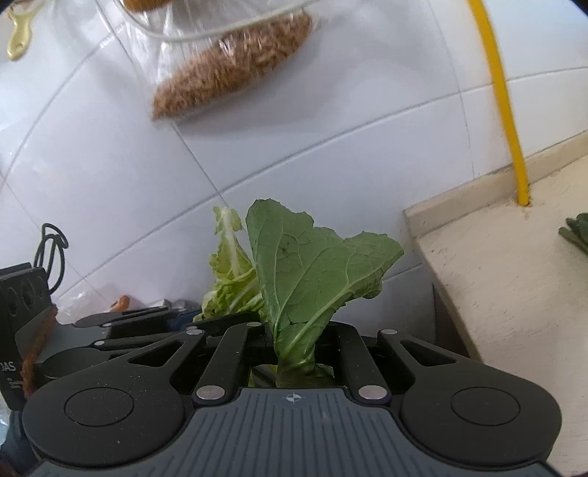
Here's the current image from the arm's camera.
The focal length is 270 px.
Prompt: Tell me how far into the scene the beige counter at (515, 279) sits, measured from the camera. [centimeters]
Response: 22.8 centimeters

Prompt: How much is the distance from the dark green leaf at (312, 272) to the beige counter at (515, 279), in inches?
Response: 10.8 inches

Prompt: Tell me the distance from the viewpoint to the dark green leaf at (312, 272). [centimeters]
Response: 9.3 centimeters

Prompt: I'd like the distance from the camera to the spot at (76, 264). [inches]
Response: 14.4 inches

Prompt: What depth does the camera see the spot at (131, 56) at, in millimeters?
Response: 206 millimeters

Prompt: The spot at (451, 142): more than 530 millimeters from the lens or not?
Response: No

